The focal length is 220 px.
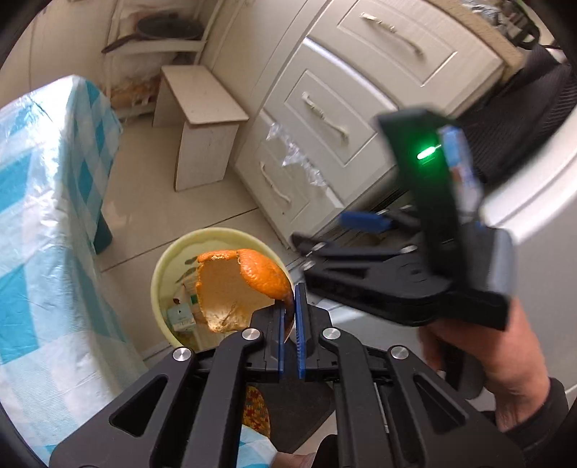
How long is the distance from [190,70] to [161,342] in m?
0.797

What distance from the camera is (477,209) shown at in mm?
75

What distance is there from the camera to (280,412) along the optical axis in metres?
0.418

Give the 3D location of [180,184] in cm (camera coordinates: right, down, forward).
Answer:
(-31.7, -14.6, 59.7)

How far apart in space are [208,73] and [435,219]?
79.3 cm

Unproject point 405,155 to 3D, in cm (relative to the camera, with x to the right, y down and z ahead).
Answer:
(4.7, -3.1, 7.5)

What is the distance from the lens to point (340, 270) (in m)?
0.122

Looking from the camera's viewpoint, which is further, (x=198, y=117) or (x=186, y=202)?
(x=186, y=202)

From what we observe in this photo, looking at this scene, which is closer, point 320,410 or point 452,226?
point 452,226

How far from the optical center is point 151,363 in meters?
0.364

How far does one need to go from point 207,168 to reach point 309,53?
431mm

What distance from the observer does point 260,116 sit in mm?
511

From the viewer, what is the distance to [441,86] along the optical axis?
220 mm

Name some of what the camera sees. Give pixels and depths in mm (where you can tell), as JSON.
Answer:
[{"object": "orange peel", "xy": [231, 288]}, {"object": "pale yellow bin", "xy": [159, 274], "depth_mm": 262}]

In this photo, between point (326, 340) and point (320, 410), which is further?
point (320, 410)

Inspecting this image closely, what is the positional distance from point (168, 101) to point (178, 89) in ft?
0.654

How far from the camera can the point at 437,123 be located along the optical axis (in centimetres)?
7.1

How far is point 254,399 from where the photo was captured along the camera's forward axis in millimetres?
387
